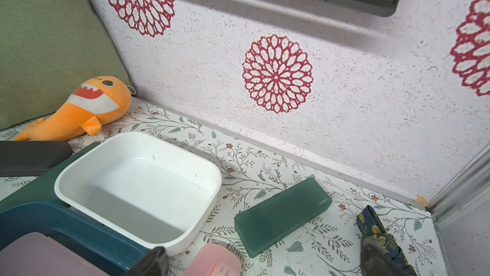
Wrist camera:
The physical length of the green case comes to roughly eight inches.
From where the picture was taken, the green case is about fifteen inches away.
